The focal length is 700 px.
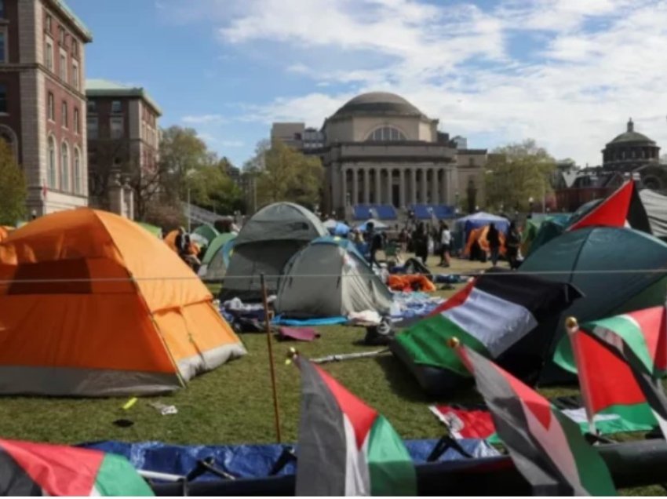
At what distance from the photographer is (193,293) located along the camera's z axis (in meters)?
8.84

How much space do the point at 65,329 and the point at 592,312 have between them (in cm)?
600

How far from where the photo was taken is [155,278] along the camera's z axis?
8.00 meters

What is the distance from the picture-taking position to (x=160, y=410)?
698 cm

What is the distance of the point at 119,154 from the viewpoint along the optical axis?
71.2 m

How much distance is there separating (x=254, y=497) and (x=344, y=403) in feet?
2.27

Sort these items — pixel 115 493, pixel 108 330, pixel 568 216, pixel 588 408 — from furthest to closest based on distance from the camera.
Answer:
pixel 568 216, pixel 108 330, pixel 588 408, pixel 115 493

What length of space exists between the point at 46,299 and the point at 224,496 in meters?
4.99

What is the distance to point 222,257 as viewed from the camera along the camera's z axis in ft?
65.8

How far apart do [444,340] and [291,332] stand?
12.5 ft

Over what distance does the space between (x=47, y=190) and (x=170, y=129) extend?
3031 cm

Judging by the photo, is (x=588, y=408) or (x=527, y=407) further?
(x=588, y=408)

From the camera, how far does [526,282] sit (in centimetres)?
780

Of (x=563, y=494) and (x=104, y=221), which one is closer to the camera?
(x=563, y=494)

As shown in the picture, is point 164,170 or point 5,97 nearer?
point 5,97

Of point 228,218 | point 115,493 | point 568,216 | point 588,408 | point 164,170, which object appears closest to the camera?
point 115,493

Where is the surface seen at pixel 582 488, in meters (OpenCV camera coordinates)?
(1.13, 1.08, 3.18)

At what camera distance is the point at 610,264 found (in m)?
8.62

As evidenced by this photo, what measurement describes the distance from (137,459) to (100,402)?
2328 millimetres

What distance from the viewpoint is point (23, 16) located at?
148 ft

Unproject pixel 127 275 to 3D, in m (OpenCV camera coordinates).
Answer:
(-2.30, 0.29, 7.83)

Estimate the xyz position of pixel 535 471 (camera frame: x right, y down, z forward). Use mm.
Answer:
(921, 1011, 3199)

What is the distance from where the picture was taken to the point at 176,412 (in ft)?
22.8
